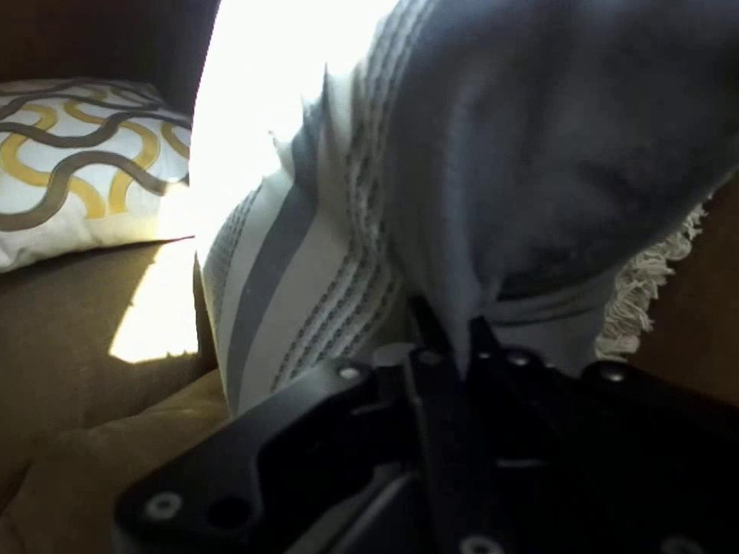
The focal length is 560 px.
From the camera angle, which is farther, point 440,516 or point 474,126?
point 474,126

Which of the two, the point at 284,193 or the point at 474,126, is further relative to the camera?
the point at 284,193

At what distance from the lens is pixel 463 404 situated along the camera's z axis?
10.5 centimetres

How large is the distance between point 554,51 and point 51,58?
1.054 metres

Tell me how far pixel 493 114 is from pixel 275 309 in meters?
0.088

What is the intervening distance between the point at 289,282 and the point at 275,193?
0.030m

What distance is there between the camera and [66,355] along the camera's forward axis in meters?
0.626

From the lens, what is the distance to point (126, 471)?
0.480 metres

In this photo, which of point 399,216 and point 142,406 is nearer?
point 399,216

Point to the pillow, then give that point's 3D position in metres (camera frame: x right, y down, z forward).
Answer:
(277,270), at (-0.030, -0.002, 0.180)

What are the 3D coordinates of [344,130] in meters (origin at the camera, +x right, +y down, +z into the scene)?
(-0.007, -0.042, 0.160)

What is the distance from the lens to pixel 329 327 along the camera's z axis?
0.169 meters

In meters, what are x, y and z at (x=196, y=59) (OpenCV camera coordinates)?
(-0.311, -0.391, 0.999)

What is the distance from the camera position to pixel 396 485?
9.3 cm

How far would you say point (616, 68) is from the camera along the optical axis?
0.445ft

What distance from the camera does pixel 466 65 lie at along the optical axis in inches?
5.50

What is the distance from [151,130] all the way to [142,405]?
0.357 m

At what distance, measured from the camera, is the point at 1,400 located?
1.958 ft
